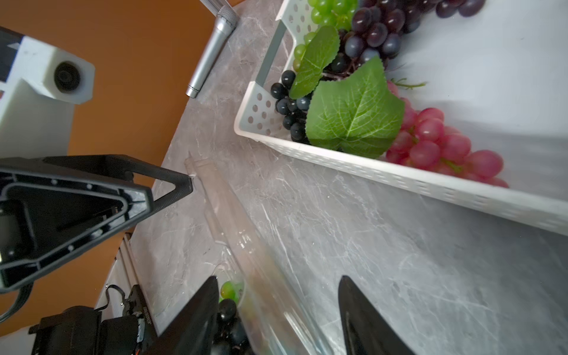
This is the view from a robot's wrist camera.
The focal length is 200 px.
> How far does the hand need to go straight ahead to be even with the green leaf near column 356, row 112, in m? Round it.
Approximately 0.10 m.
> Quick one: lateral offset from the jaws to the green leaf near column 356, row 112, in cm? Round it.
Best guess: 6 cm to the right.
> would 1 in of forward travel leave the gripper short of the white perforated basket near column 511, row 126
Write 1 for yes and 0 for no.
1
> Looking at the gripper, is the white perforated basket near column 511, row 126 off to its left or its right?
I'd say right.
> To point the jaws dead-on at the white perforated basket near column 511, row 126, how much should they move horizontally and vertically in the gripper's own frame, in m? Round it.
Move the gripper 0.18 m to the right and 0.05 m up.
